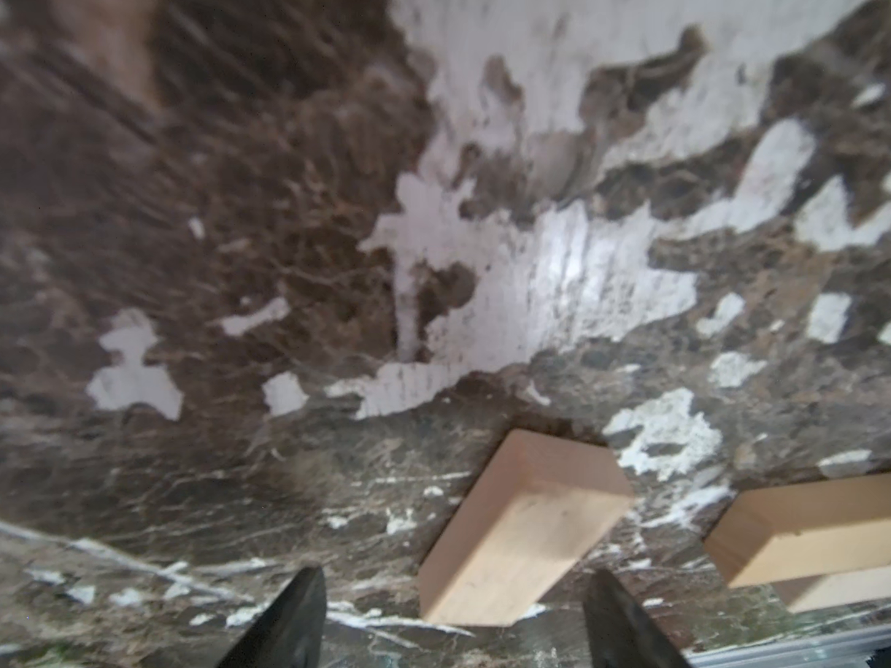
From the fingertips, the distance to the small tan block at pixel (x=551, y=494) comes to 3.4 centimetres.
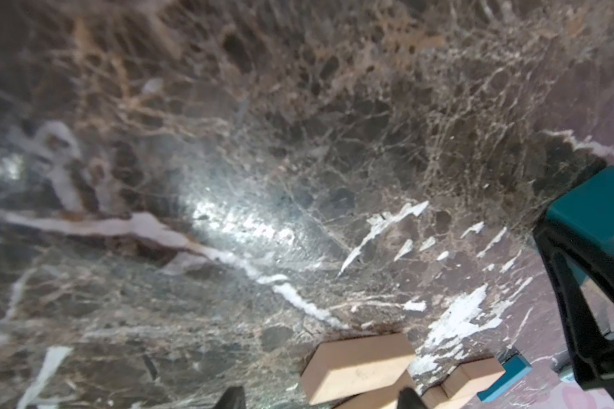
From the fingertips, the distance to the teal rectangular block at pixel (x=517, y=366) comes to 32.4 centimetres.
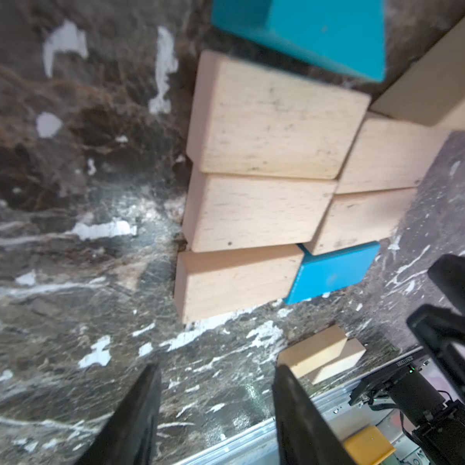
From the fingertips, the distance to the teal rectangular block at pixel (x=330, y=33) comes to 10.1 centimetres.
